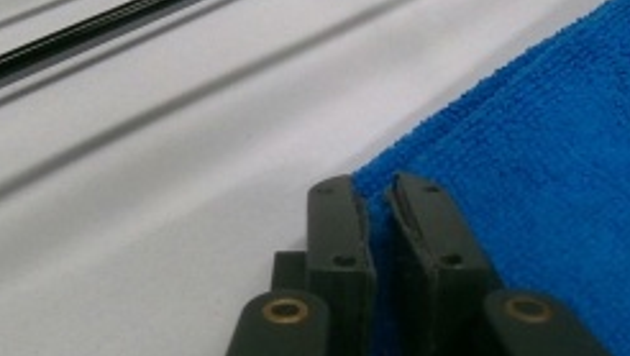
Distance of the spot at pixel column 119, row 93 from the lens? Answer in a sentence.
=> Along the camera's viewing axis, the spot at pixel column 119, row 93 is 4.8in out.
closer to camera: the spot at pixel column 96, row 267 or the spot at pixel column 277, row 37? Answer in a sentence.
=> Between the spot at pixel column 96, row 267 and the spot at pixel column 277, row 37, the one that comes first in depth is the spot at pixel column 96, row 267.
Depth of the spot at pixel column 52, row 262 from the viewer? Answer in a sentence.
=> The range from the camera to the spot at pixel column 52, row 262 is 4.1in.
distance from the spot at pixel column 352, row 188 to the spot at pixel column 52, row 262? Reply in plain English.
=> Straight-line distance, the spot at pixel column 352, row 188 to the spot at pixel column 52, row 262: 2.3in.
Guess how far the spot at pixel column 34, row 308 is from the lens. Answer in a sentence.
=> From the viewpoint of this photo, the spot at pixel column 34, row 308 is 4.0in away.
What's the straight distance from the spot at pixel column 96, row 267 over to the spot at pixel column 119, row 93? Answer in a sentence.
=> Taking depth into account, the spot at pixel column 96, row 267 and the spot at pixel column 119, row 93 are 1.6in apart.
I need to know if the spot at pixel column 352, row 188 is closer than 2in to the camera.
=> No.
